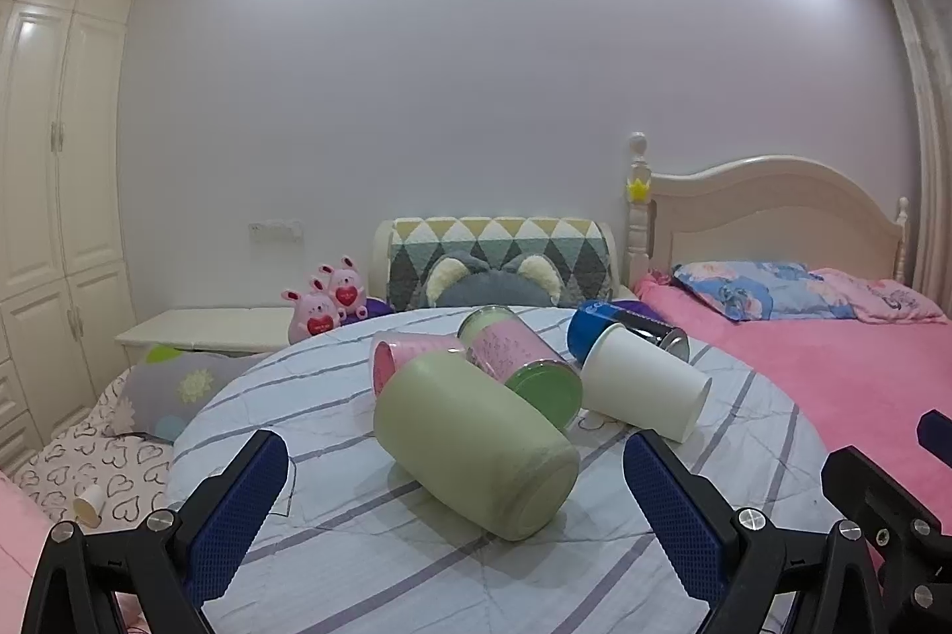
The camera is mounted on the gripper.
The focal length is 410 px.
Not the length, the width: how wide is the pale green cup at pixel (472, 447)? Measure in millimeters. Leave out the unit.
69

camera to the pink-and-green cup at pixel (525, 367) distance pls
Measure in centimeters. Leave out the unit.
26.3

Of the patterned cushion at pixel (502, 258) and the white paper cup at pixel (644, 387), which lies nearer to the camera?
white paper cup

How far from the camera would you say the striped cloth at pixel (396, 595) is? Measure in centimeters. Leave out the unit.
15.3

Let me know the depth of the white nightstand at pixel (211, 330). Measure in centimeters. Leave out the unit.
127.6

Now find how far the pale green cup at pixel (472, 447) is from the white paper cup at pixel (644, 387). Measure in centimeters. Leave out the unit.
14.2

